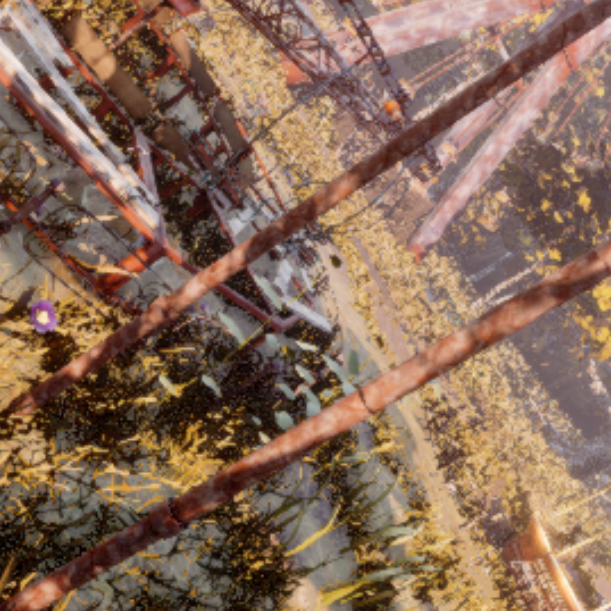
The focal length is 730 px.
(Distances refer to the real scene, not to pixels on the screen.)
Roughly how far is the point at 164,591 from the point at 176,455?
1.72m

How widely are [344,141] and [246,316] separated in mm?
37929

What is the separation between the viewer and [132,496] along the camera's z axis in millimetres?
6916

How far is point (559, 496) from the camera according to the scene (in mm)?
44627

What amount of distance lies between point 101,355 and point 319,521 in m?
5.86

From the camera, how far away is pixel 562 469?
48264mm

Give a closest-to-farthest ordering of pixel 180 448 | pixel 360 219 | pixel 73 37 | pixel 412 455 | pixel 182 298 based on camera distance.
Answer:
pixel 182 298 < pixel 180 448 < pixel 73 37 < pixel 412 455 < pixel 360 219

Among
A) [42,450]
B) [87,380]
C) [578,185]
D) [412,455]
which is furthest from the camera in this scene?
[578,185]

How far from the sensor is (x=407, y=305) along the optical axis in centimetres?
3988

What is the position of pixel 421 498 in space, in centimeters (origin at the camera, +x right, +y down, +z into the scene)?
(261, 442, 1613)

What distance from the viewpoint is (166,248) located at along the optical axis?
8.94 m

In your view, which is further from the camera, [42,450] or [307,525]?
[307,525]

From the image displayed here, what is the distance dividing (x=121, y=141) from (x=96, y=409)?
593 centimetres

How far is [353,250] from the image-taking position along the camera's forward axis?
28.1 meters

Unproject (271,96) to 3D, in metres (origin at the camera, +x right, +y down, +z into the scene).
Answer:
(-1.49, -8.81, 32.20)

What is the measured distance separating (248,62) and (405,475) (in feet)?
73.9

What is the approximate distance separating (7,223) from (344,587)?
5878 millimetres

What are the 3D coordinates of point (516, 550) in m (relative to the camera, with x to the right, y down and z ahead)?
(6.71, 7.88, 22.54)

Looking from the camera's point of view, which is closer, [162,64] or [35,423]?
[35,423]

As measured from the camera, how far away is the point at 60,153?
10.0m

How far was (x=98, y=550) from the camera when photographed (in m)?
4.11

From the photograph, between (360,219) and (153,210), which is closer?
(153,210)

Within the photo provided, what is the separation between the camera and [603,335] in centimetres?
3790
